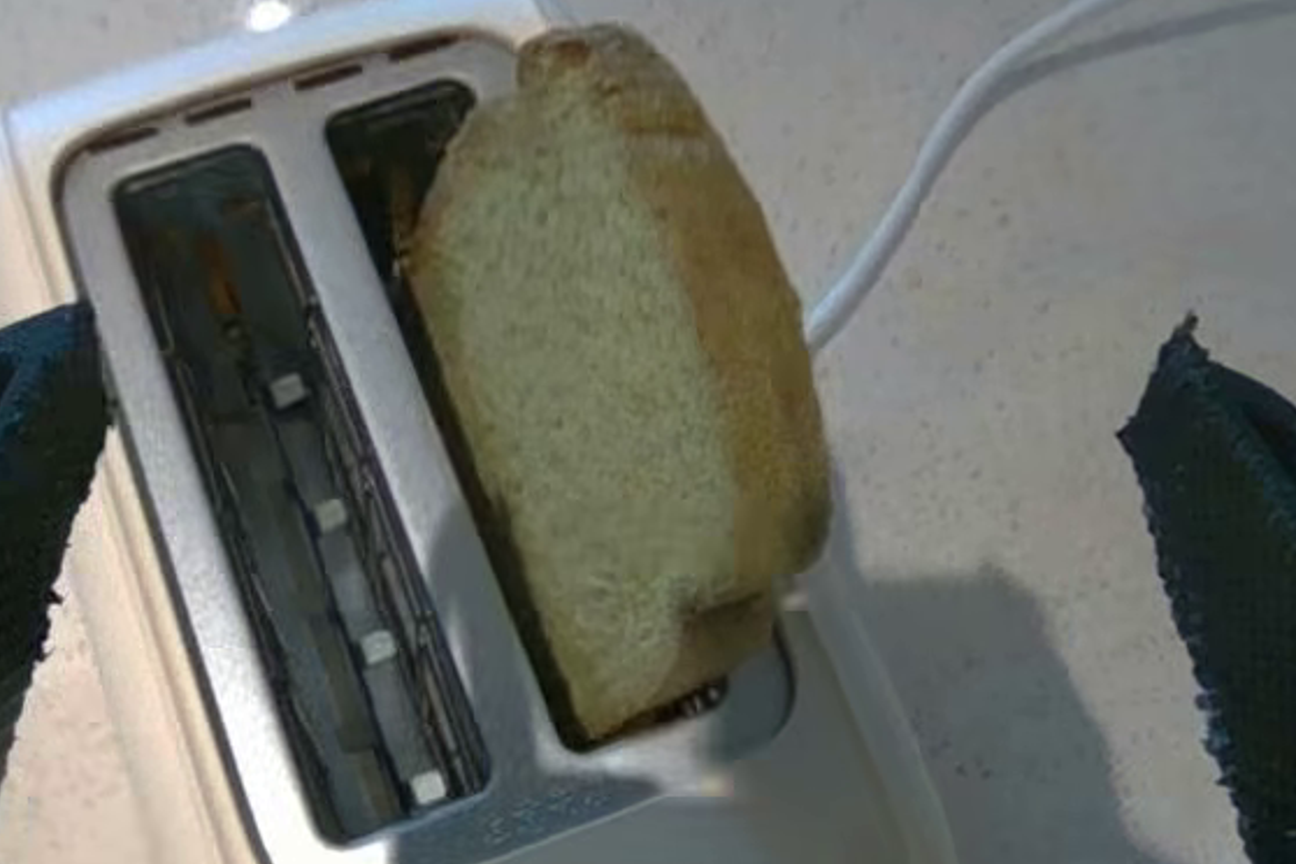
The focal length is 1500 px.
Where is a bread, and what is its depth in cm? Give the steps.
Pixel: (614, 377)
Endpoints: (514, 79), (734, 669)
Apparent size = sqrt((734 - 514)^2 + (669 - 79)^2) = 630 px
True size ≈ 9.5 cm
Depth = focal length * true size / apparent size = 1500 * 9.5 / 630 = 22.6 cm
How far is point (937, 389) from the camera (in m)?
0.449
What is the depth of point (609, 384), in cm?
22.0
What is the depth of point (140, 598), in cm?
24.9
